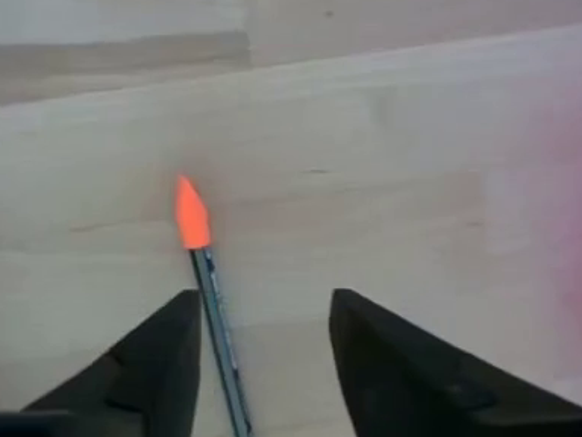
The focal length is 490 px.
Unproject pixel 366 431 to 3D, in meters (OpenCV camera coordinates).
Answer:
(0.012, 0.036, 0.085)

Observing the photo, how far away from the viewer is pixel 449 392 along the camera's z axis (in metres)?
0.065

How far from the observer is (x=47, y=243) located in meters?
0.175

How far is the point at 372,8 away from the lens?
0.180 meters

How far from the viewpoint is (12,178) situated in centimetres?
16.8

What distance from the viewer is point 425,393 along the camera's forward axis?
0.216ft

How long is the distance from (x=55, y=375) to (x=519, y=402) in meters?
0.180

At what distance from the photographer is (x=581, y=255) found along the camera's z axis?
0.217 meters

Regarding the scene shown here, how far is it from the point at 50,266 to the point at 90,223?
23mm

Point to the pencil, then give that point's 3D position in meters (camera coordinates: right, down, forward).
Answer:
[211,295], at (-0.031, 0.030, 0.187)

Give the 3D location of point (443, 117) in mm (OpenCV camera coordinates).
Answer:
(56, -37, 194)

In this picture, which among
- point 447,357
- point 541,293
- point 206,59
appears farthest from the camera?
point 541,293

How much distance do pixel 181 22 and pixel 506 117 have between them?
0.413 ft

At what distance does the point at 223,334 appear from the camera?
193mm

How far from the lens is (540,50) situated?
19.5cm

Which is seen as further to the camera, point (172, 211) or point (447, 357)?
point (172, 211)

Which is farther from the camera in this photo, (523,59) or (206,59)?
(523,59)
